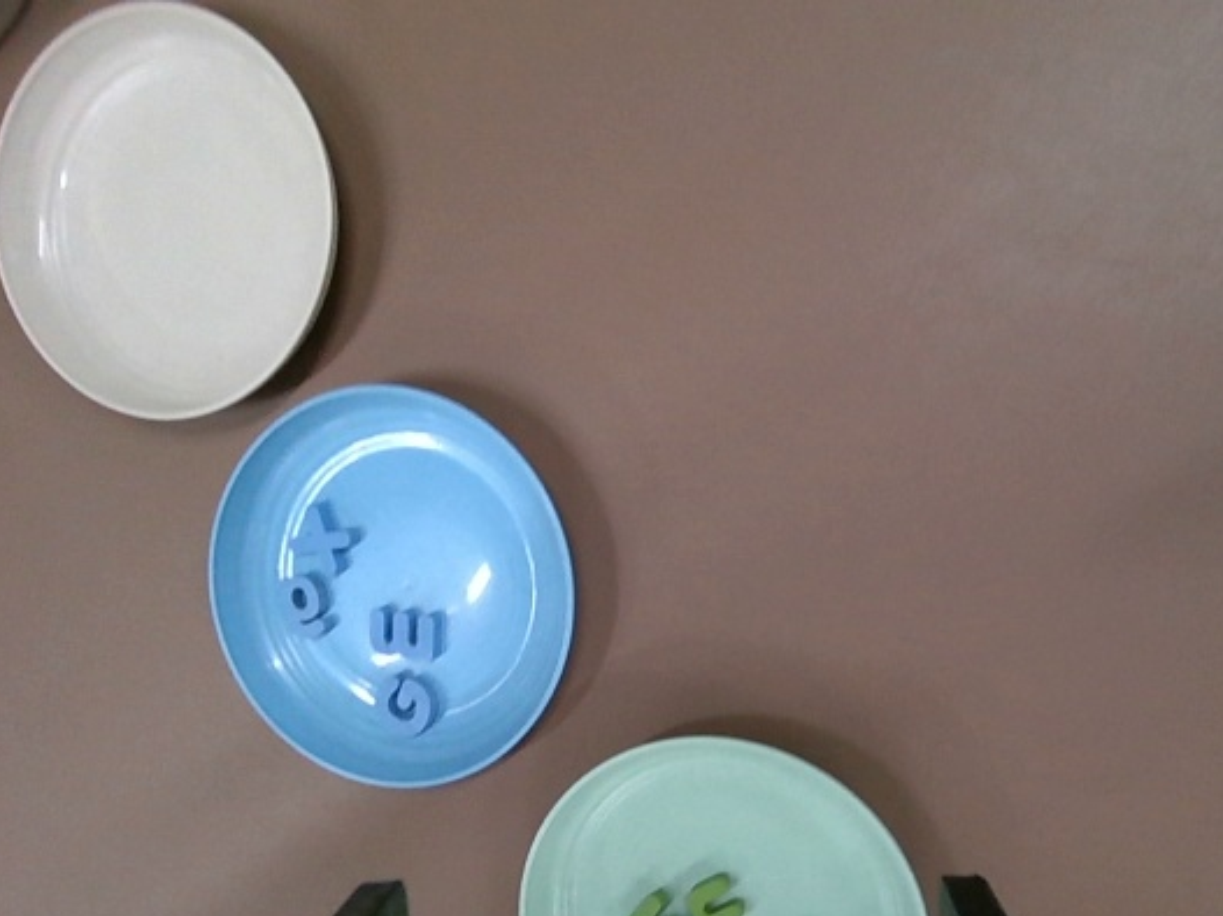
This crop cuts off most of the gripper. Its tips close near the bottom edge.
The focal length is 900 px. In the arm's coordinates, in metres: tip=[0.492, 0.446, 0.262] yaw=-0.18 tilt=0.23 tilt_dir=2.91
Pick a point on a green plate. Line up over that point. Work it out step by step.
Green plate: pixel (594, 866)
Where the gripper would land: (837, 630)
Gap right in the image ≈ -0.121 m
Gap up in the image ≈ -0.122 m
Image right, in the arm's axes = (cos(yaw), sin(yaw)) = (cos(-0.18), sin(-0.18)) = (0.984, -0.179)
Image up, in the arm's axes = (-sin(yaw), cos(yaw)) = (0.179, 0.984)
Move = gap right × image right + gap up × image up = -0.121 × (0.984, -0.179) + (-0.122) × (0.179, 0.984) = (-0.141, -0.098) m
New position = tip + move = (0.492, 0.446) + (-0.141, -0.098) = (0.351, 0.348) m
Distance to move = √((-0.141)² + (-0.098)²) = 0.172 m
Lined up before moving (within 0.02 m)? 0.172 ≥ 0.02, so no
